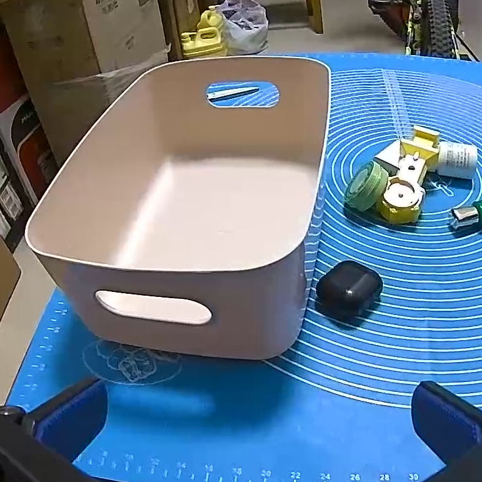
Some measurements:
Prompt: If the white bottle @ column 456, row 159 were stacked directly on top of the green round lid, which way would the white bottle @ column 456, row 159 have to shift sideways in the image: right or left?
Response: Left.

Prompt: If the image were cropped to keep only x < width / 2, would the black case @ column 349, row 287 be cut out?
Response: Yes.

Prompt: With pixel x growing to the right, is the x of the white bottle @ column 456, row 159 minus the x of the green round lid positive or negative?
Response: Positive.

